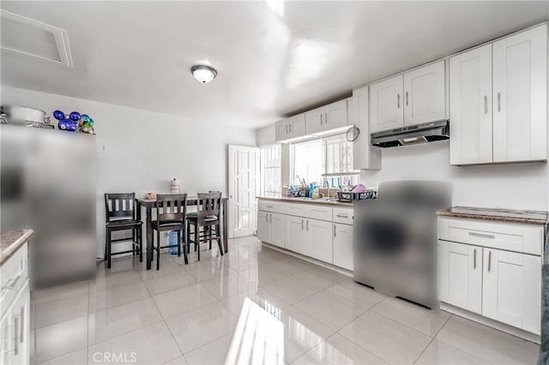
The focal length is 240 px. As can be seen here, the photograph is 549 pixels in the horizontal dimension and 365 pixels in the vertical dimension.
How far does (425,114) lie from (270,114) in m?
2.53

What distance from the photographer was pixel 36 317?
209 centimetres

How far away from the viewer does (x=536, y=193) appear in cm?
212

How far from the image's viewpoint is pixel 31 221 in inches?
99.3

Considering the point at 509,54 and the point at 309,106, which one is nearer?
the point at 509,54

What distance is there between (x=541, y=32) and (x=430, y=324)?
2.50 m

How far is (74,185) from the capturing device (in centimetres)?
274

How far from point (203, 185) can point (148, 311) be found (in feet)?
9.25

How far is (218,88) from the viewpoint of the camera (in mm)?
3211

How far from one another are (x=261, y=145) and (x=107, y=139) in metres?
2.84

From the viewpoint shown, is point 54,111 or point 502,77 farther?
point 54,111

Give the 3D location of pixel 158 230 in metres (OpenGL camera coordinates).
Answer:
(-1.56, -0.65, -3.26)

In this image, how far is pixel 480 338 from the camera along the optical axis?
6.03ft

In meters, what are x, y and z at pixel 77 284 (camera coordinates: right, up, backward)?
(-2.24, -1.17, -2.76)

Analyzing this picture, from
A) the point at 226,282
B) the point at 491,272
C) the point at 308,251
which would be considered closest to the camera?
the point at 491,272

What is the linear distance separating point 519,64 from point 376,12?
4.34 ft

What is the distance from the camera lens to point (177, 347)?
1.73m

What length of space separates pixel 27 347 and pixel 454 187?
358cm

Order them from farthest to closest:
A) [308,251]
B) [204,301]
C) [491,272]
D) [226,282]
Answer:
[308,251] → [226,282] → [204,301] → [491,272]

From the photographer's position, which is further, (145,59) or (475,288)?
(145,59)

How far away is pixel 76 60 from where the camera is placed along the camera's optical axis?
2451 millimetres

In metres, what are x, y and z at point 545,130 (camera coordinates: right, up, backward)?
(2.14, 0.41, -1.91)

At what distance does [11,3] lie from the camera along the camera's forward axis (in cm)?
169
